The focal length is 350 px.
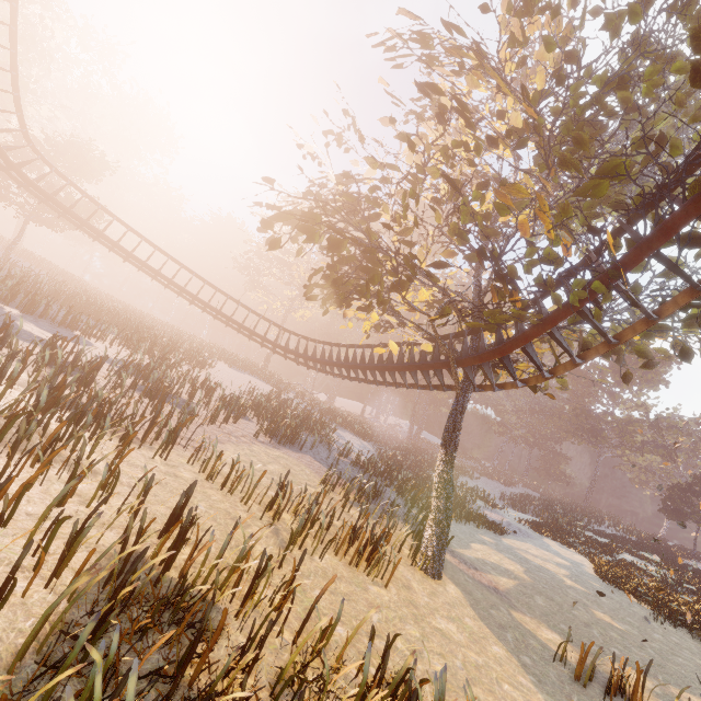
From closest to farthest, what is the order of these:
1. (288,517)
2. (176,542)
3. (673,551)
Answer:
(176,542) < (288,517) < (673,551)

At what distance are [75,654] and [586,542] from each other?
33.9 m

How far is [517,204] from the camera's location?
1163cm

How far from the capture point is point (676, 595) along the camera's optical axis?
20.3 m

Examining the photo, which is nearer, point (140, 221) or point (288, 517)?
point (288, 517)

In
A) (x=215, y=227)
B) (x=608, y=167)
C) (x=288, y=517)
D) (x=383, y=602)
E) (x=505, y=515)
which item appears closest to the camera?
(x=608, y=167)

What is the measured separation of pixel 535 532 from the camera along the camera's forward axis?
2564cm

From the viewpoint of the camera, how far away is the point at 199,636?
4.02m

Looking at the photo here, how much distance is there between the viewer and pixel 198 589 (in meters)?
5.75

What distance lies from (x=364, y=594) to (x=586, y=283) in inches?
343

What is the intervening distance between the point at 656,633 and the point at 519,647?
9.04m

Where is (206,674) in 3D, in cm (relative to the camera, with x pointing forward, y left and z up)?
(448, 184, -413)

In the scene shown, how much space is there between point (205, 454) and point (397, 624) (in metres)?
7.19

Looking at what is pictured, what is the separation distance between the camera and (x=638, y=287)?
916cm

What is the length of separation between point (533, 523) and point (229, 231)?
76662 millimetres

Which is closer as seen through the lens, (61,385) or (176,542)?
(176,542)

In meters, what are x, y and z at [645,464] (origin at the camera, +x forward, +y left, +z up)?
(54.91, -46.24, -17.93)

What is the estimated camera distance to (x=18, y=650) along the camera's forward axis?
12.1ft

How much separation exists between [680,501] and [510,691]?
46.7 meters

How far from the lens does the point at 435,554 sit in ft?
37.0

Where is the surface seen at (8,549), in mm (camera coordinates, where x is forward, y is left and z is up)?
(4723, 4612, -2679)

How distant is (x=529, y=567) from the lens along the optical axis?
663 inches

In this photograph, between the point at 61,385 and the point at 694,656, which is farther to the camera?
the point at 694,656
